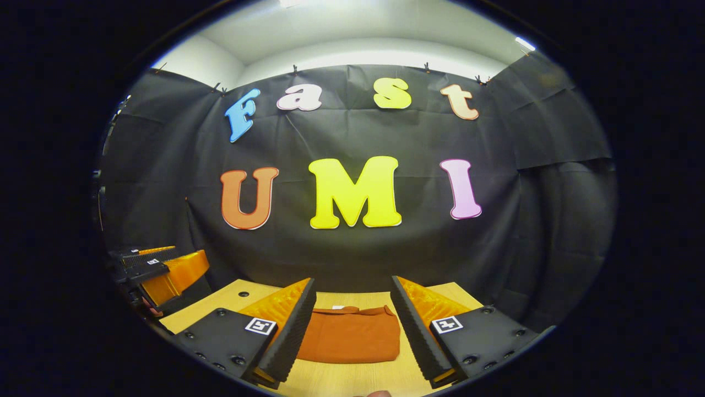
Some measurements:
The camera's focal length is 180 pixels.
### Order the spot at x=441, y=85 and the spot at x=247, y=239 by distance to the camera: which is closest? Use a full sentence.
Between the spot at x=441, y=85 and the spot at x=247, y=239, the one more in the foreground is the spot at x=247, y=239.

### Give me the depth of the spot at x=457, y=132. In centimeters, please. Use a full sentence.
In this image, the depth of the spot at x=457, y=132 is roughly 72.3 cm.

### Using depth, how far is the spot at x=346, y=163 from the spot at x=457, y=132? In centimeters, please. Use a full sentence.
The actual distance between the spot at x=346, y=163 and the spot at x=457, y=132 is close to 60.4 cm.

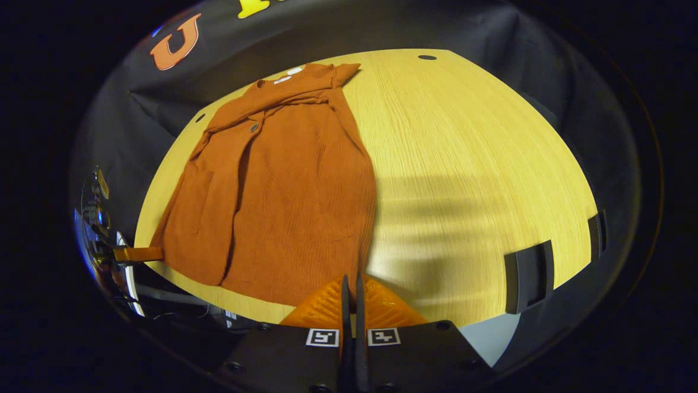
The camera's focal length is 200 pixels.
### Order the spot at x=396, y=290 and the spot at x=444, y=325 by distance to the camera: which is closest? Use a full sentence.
Between the spot at x=396, y=290 and the spot at x=444, y=325, the one more in the foreground is the spot at x=444, y=325.

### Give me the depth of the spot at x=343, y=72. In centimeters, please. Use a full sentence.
In this image, the depth of the spot at x=343, y=72 is roughly 34.2 cm.

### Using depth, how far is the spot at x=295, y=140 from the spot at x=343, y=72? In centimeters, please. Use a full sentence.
The actual distance between the spot at x=295, y=140 and the spot at x=343, y=72 is close to 24.0 cm.

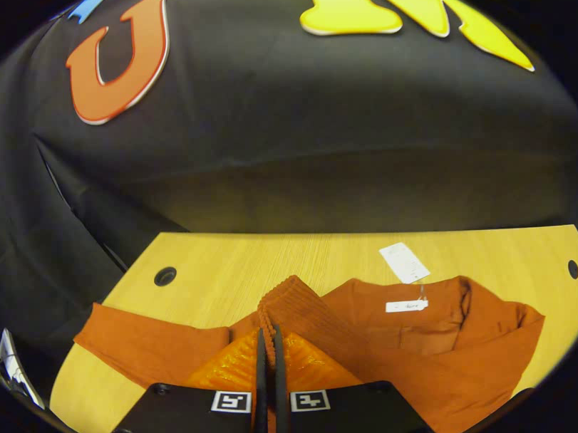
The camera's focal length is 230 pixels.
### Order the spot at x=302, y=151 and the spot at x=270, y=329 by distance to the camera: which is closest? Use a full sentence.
Between the spot at x=302, y=151 and the spot at x=270, y=329, the one more in the foreground is the spot at x=270, y=329.

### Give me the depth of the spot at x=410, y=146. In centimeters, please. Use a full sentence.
In this image, the depth of the spot at x=410, y=146 is roughly 25.3 cm.

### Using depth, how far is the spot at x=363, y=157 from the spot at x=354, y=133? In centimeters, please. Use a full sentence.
The actual distance between the spot at x=363, y=157 and the spot at x=354, y=133 is close to 3.8 cm.

